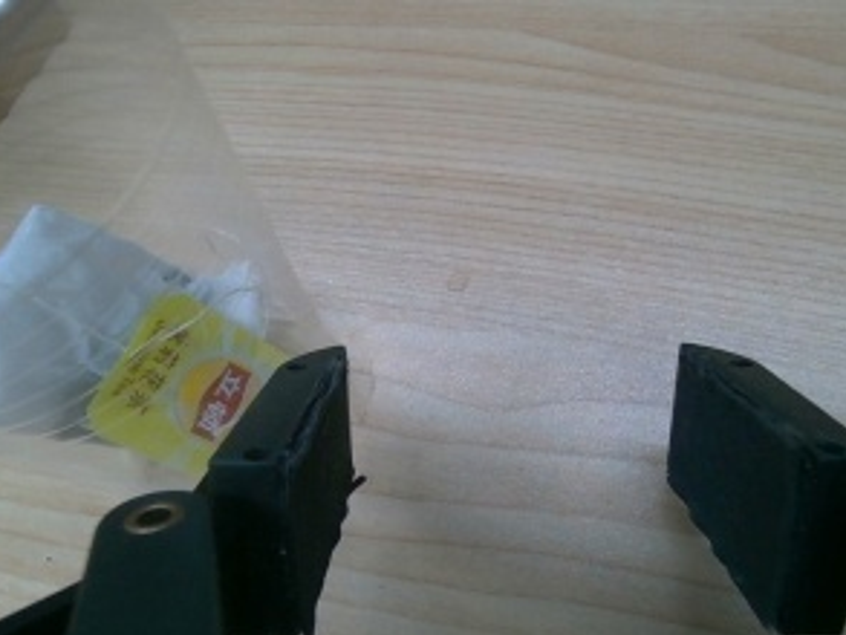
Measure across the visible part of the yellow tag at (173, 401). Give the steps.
Physical size ≈ 2.6 cm
Edges: (142, 452), (223, 322)
Apparent size = √((223 − 142)² + (452 − 322)²) = 153 px
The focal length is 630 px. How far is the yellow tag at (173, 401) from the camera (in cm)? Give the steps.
Depth = focal length × physical size ÷ apparent size = 630 × 2.6 ÷ 153 = 10.7 cm
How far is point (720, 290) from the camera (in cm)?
12.9
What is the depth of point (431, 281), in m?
0.14
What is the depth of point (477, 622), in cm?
10.7
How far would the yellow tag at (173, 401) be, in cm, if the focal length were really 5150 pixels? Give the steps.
Depth = focal length × physical size ÷ apparent size = 5150 × 2.6 ÷ 153 = 87.5 cm
